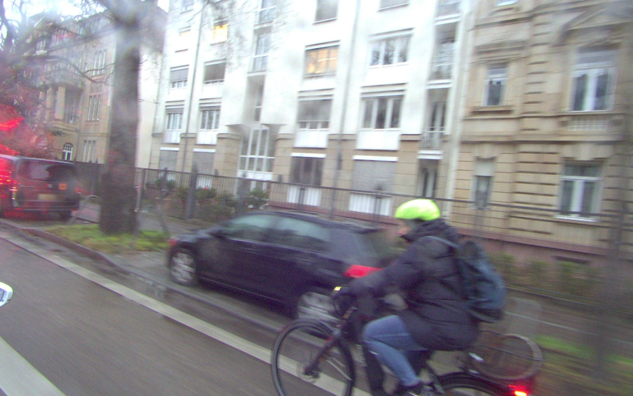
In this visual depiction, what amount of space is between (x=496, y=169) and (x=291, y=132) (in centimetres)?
1014

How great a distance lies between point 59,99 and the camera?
33.5 m

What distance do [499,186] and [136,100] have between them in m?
12.5

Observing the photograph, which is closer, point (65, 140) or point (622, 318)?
point (622, 318)

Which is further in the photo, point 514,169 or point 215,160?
point 215,160

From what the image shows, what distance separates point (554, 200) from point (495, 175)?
2.11 meters

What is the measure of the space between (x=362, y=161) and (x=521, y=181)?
6.58 metres

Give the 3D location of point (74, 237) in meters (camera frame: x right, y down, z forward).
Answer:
(-5.50, 0.66, 7.33)

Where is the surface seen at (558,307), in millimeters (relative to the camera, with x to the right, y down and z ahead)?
(4921, 1981, 6653)

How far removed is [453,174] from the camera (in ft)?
44.4

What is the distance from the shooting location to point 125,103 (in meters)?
7.63

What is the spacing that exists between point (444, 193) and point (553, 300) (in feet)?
24.2

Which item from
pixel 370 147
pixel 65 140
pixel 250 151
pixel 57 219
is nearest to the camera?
pixel 57 219

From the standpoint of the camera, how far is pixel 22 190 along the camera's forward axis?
379 inches

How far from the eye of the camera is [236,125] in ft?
64.8

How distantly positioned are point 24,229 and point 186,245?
6.22 metres

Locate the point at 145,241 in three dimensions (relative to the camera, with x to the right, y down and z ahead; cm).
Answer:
(-407, 79, 766)

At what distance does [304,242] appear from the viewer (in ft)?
19.5

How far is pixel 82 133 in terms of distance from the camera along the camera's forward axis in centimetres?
3053

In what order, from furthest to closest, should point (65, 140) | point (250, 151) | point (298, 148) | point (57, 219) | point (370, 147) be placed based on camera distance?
point (65, 140) → point (250, 151) → point (298, 148) → point (370, 147) → point (57, 219)

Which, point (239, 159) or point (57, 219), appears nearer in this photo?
point (57, 219)

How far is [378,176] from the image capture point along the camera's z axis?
15170 mm

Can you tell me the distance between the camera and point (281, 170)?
1811 cm
